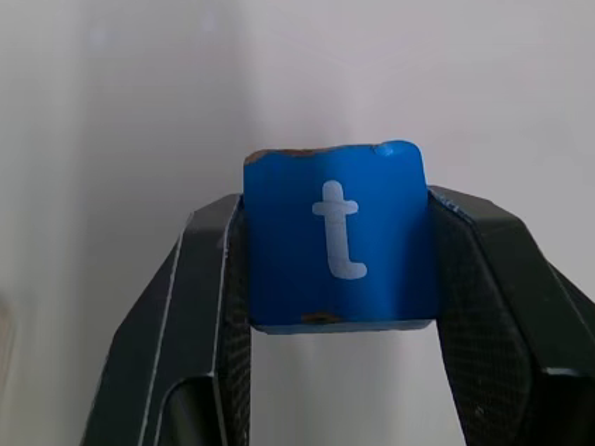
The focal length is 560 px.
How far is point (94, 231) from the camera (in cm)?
14.6
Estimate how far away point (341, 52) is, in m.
0.156
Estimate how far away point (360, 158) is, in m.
0.098
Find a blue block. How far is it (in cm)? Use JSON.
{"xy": [341, 237], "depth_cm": 9.4}
